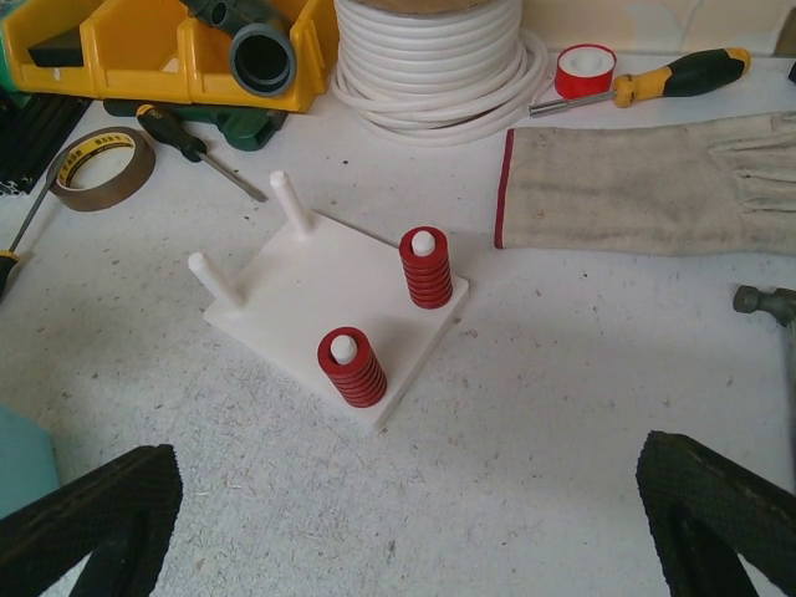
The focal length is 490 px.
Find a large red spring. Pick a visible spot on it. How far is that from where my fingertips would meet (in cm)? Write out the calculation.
Where the fingertips would meet: pixel (399, 463), depth ≈ 9.6 cm
Large red spring: pixel (346, 360), depth ≈ 25.7 cm
Ahead = object depth − fingertip depth = 25.7 − 9.6 = 16.1 cm
Right of the fingertips ≈ -2.6 cm
Down from the fingertips ≈ 0.1 cm
Distance = √(ahead² + right² + down²) = √(16.1² + (-2.6)² + 0.1²) = 16.3 cm
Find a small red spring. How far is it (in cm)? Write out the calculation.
Location: (424, 245)
Edge pixels: (404, 271), (450, 264)
Apparent size = √((450 − 404)² + (271 − 264)²) = 47 px
True size ≈ 2.8 cm
Depth = focal length × true size / apparent size = 490 × 2.8 / 47 = 29.2 cm
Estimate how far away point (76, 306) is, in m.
0.396
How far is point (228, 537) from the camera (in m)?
0.283
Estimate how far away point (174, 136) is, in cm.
46.4
